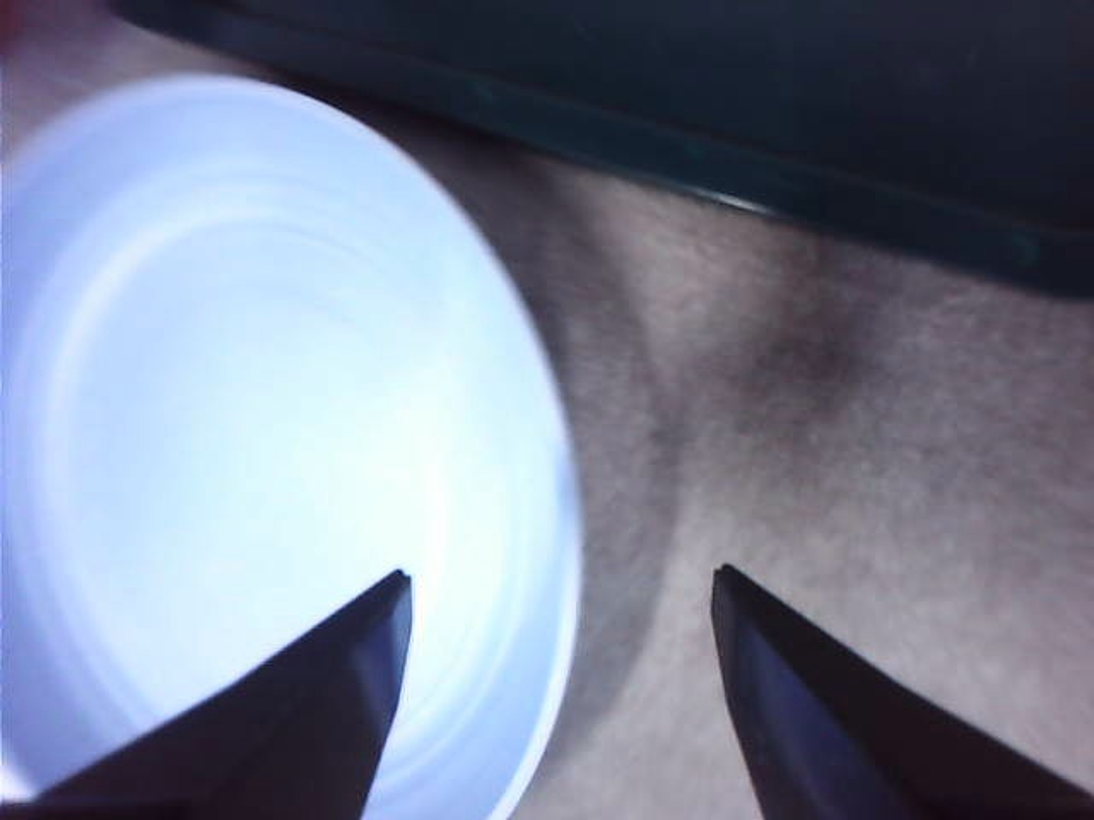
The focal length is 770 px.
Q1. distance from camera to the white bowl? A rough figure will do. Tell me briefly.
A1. The depth of the white bowl is 8 inches.

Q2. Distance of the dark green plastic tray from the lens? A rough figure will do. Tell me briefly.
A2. The estimated depth of the dark green plastic tray from the camera is 5 inches.

